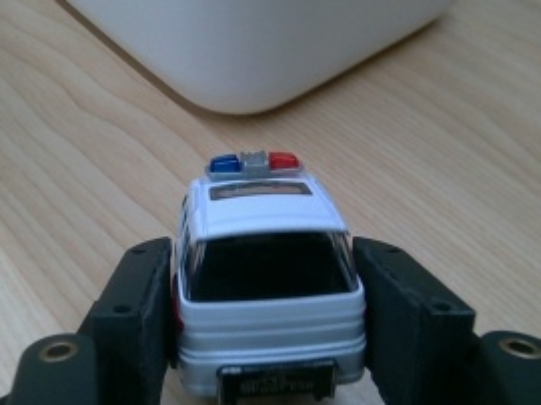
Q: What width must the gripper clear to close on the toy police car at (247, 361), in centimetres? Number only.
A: 3.3
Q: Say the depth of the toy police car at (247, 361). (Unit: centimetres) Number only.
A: 7.8
